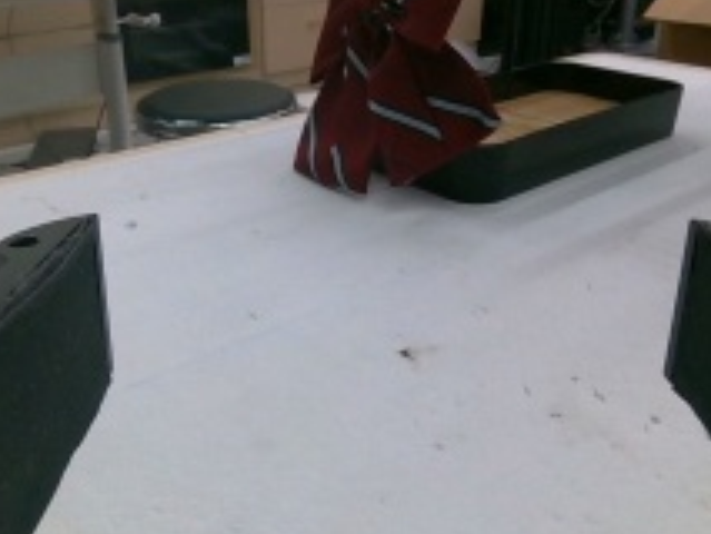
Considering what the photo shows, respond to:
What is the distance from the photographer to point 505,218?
33.6 cm

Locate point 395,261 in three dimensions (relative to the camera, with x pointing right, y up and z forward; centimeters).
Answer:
(1.6, 0.2, 29.6)

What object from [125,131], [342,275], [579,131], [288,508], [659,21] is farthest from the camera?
[659,21]

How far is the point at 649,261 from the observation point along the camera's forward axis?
0.30 metres

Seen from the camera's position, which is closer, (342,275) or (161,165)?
(342,275)

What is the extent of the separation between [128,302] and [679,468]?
7.34 inches

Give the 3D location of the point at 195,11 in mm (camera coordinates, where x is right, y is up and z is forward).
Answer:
(-606, 963, 2649)

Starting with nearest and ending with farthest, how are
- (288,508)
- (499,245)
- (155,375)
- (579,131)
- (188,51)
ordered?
(288,508) → (155,375) → (499,245) → (579,131) → (188,51)

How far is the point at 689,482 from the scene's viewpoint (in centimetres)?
19.1

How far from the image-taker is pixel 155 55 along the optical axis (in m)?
2.60

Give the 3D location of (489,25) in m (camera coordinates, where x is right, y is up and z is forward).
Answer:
(0.639, 1.169, 3.466)

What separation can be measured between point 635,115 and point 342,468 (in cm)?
30.7

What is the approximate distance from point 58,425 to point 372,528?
10.6 cm

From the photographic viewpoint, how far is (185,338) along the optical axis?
24.4 cm

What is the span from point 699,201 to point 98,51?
1.82 meters

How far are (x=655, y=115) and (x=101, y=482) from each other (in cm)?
37.1

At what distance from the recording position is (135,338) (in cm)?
24.4

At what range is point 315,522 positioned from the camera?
176 mm

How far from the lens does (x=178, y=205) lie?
34.8 centimetres

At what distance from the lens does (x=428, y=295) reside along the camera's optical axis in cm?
27.3

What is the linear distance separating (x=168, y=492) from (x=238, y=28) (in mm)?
2845

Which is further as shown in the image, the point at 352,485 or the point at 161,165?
the point at 161,165

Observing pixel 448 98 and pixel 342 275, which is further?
pixel 448 98
